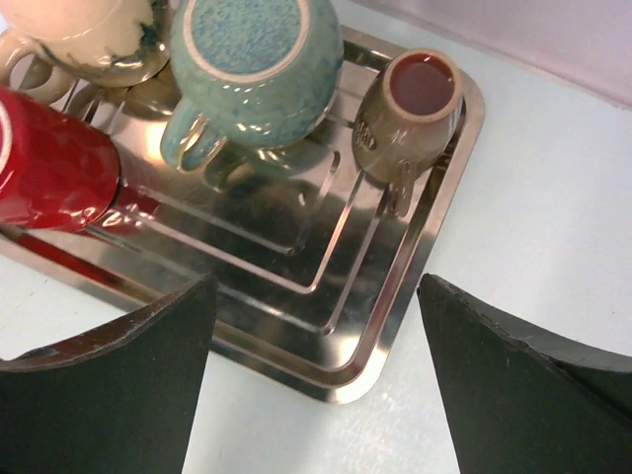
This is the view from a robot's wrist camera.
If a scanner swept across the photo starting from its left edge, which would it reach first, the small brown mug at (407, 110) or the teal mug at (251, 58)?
the teal mug
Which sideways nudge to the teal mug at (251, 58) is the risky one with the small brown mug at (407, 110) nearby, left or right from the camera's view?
right
